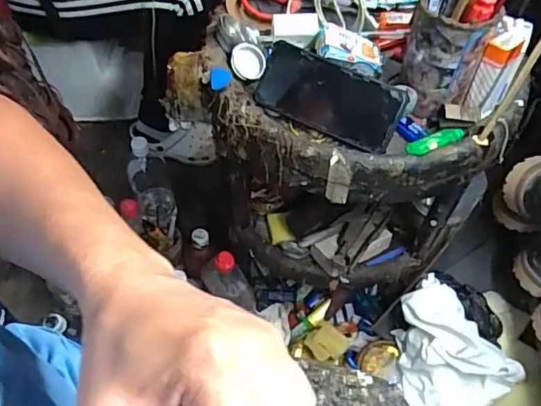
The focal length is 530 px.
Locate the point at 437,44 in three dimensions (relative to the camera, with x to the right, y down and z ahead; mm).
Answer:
(173, -165, 554)

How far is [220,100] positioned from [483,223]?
557 mm

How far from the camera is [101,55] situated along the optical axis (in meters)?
1.203

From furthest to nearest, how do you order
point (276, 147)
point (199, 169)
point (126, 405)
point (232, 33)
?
1. point (199, 169)
2. point (232, 33)
3. point (276, 147)
4. point (126, 405)

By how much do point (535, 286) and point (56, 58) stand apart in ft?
3.547

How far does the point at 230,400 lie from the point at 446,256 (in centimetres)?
78.2

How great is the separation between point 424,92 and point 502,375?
45.4cm

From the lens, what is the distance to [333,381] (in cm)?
49.1

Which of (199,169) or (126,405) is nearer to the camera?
(126,405)

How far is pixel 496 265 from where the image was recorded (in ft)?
3.087

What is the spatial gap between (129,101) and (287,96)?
756 millimetres

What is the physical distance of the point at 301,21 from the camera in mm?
655

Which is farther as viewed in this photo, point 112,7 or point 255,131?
point 112,7

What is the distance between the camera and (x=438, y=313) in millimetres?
799

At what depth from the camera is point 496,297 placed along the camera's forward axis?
0.882m

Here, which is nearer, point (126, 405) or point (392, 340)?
point (126, 405)

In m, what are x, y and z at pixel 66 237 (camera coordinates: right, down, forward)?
(-0.109, 0.018, 0.285)

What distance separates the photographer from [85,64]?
4.026 feet

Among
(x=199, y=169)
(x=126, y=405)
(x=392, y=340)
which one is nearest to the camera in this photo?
(x=126, y=405)

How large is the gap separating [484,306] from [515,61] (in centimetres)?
41.5

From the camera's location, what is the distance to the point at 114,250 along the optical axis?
0.279 meters

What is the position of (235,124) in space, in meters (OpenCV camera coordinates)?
(-0.039, -0.089, 0.603)

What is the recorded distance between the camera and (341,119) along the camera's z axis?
600mm
